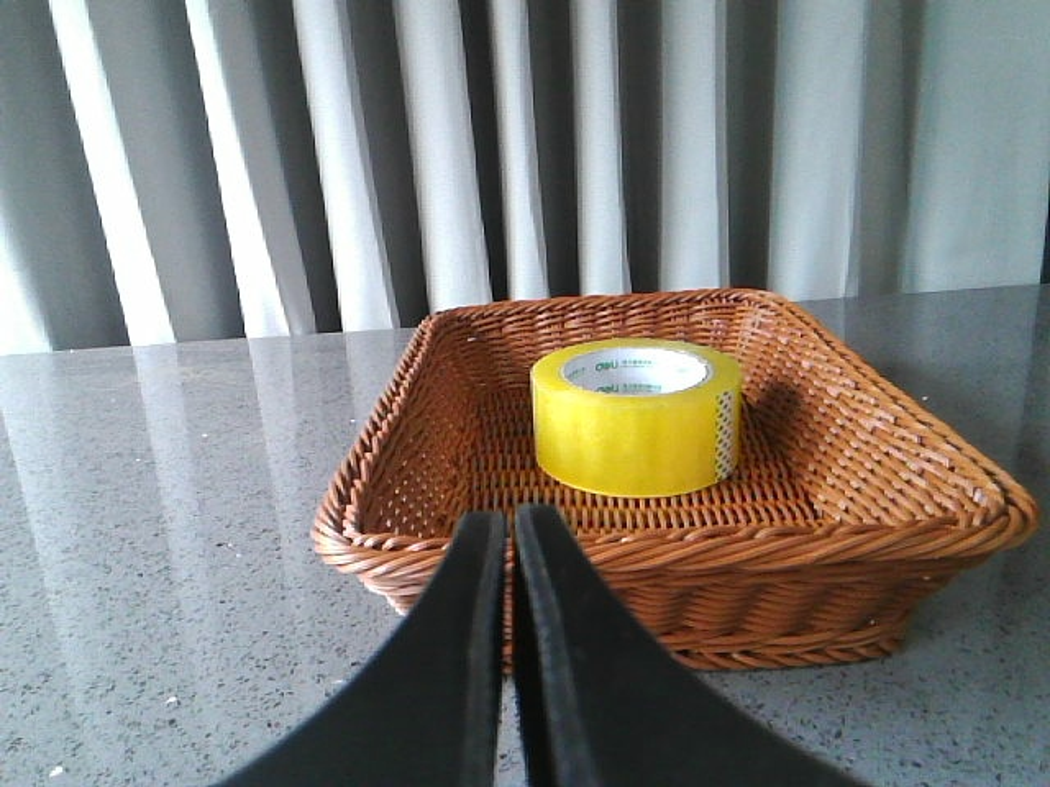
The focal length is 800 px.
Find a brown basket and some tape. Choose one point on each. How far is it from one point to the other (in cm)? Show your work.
Brown basket: at (855, 507), depth ≈ 35.1 cm
Tape: at (635, 417), depth ≈ 38.5 cm
Difference across the image ≈ 9.7 cm
Depth difference = 38.5 - 35.1 = 3.4 cm
Distance = sqrt(difference across the image^2 + depth difference^2) = sqrt(9.7^2 + 3.4^2) = 10.3 cm
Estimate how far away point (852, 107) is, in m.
0.712
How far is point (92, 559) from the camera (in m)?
0.403
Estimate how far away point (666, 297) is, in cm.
55.9
